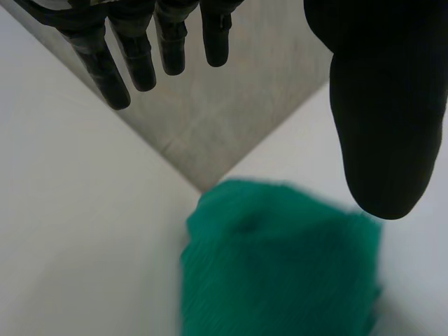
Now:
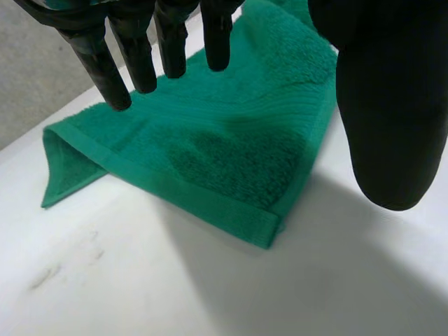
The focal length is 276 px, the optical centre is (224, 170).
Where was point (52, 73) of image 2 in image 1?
[285, 77]
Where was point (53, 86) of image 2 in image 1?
[285, 91]
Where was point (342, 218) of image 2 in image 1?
out of view
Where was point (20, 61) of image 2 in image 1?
[259, 69]
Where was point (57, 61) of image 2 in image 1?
[291, 62]
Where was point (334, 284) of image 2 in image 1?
out of view
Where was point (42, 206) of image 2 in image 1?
out of view
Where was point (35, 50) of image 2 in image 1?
[272, 54]
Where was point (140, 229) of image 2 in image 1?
out of view
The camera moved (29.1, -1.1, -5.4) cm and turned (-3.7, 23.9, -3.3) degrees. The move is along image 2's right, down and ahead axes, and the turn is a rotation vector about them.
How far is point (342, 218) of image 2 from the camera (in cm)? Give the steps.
In image 1: out of view, so can't triangulate
Depth by eye ≈ 12.4 cm
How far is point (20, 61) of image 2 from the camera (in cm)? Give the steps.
In image 1: (259, 69)
Lens distortion: small
Corrected for the turn = (259, 69) rotated by (3.7, -23.9, 3.3) degrees = (148, 43)
Parallax in x = 148 − 20 = 128 px
Pixels from centre = 148 − 224 = -76 px
Depth = (focal length × move right − pixels from centre × move ahead) ÷ parallax = (276 × 29.1 − (-76) × (-5.4)) ÷ 128 = (8031.6 − 410.4) ÷ 128 = 7621.2 ÷ 128 = 59.5 cm
